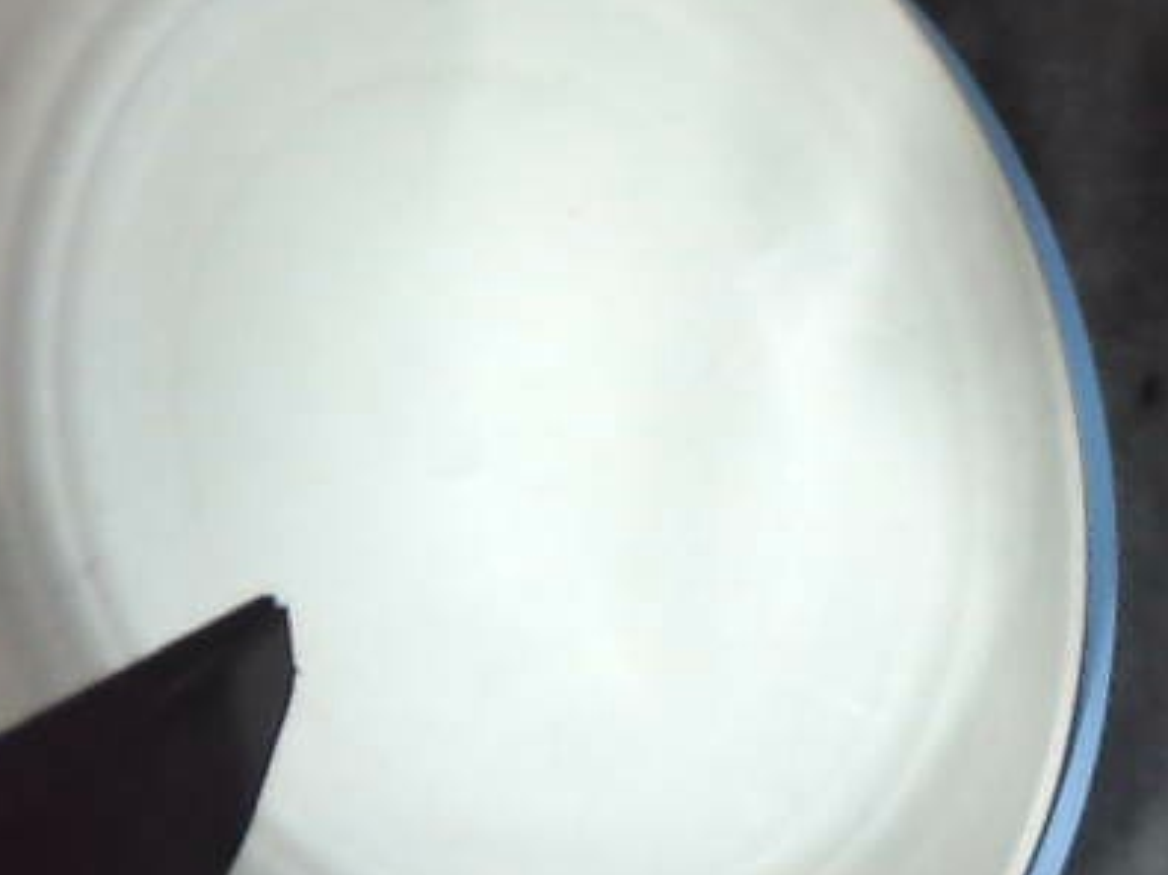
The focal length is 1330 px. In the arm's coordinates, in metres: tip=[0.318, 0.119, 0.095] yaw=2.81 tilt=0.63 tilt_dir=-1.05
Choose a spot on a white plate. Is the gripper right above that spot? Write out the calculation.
White plate: pixel (433, 217)
Spot straight below the gripper: (991, 558)
Error right in the picture ≈ -0.094 m
Error up in the picture ≈ 0.046 m
Picture right, in the arm's axes = (cos(yaw), sin(yaw)) = (cos(2.81), sin(2.81)) = (-0.946, 0.326)
Picture up, in the arm's axes = (-sin(yaw), cos(yaw)) = (-0.326, -0.946)
Move = error right · picture right + error up · picture up = -0.094 · (-0.946, 0.326) + 0.046 · (-0.326, -0.946) = (0.074, -0.074) m
Target = tip + move = (0.318, 0.119) + (0.074, -0.074) = (0.392, 0.045) m
Distance to move = √(0.074² + (-0.074)²) = 0.105 m
Lined up (within 0.02 m)? 0.105 ≥ 0.02, so no
